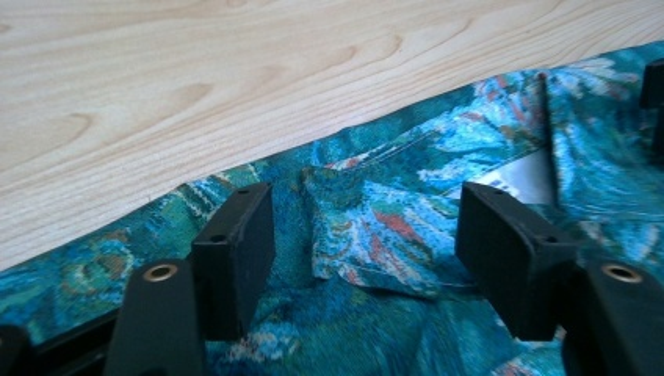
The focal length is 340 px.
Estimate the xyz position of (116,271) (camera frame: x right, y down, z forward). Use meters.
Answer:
(-0.061, 0.023, 0.095)

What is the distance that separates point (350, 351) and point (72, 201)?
111 millimetres

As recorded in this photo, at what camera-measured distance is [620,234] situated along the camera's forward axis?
0.125 metres

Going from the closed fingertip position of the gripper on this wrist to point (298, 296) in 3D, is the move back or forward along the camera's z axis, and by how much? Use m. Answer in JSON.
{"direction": "back", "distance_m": 0.020}

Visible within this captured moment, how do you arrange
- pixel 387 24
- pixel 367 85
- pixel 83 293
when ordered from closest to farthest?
pixel 83 293 → pixel 367 85 → pixel 387 24

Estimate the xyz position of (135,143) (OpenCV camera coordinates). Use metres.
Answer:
(-0.081, -0.019, 0.139)

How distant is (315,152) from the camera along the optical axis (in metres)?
0.139

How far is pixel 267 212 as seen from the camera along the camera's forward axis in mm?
92

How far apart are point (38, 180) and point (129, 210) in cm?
3.4

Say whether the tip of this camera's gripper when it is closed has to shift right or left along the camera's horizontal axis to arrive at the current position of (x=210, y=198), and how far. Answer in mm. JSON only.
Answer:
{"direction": "left", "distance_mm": 50}

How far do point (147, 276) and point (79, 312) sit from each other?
4.3 centimetres

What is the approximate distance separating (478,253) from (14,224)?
148mm

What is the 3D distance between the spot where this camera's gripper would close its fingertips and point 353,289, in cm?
2.5

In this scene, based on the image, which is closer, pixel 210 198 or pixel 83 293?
pixel 83 293

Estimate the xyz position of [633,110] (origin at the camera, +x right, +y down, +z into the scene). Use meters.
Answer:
(0.157, -0.041, 0.176)

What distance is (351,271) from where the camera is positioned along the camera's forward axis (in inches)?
4.29

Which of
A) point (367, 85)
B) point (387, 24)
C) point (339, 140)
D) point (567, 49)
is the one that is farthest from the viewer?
point (567, 49)

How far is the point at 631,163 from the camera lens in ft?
0.515

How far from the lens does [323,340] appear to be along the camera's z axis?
9.8 cm

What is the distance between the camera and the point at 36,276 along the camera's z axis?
0.303ft

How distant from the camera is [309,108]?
0.542ft

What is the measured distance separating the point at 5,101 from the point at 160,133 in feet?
0.199

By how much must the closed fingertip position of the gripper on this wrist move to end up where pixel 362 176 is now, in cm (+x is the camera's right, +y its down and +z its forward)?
(0.2, -1.2, 1.9)

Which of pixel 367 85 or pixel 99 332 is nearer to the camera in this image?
pixel 99 332

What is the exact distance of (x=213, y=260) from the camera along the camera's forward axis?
0.221 feet

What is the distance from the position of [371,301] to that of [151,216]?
0.244 ft

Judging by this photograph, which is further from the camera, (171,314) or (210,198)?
(210,198)
